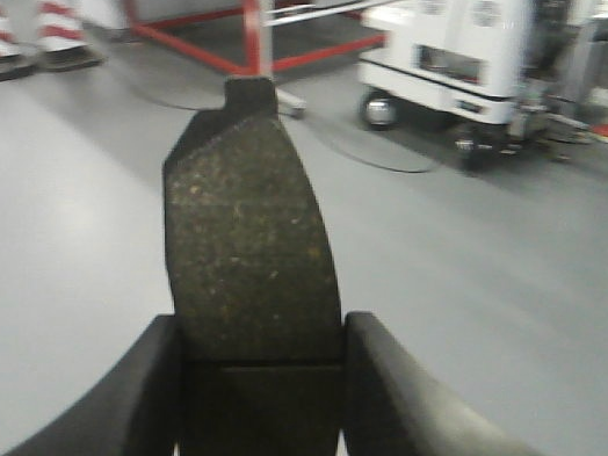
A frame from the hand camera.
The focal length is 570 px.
Depth-wise, how much farther is the spot at (58, 12) than the spot at (467, 77)?
a. 1.47 m
b. 2.29 m
c. 0.95 m
c
Depth-wise, how much farther is the spot at (370, 223) than the spot at (433, 288)?
a. 0.20 m
b. 0.28 m
b
Depth-wise, how much farther is the spot at (1, 209) than the spot at (578, 347)?
a. 1.01 m
b. 0.42 m
c. 0.65 m
b
distance camera the spot at (473, 250)
a. 1.32 m
b. 0.92 m
c. 1.90 m
c
Estimate the real-world distance between the spot at (370, 223) and the spot at (467, 77).
a. 1.16 m
b. 0.42 m
c. 0.69 m
c
Let me check the distance from the spot at (578, 347) to the spot at (433, 288).
a. 0.39 m
b. 0.16 m
c. 0.25 m
a
How far is the spot at (58, 12) from the spot at (473, 250)?
a. 2.64 m
b. 1.30 m
a
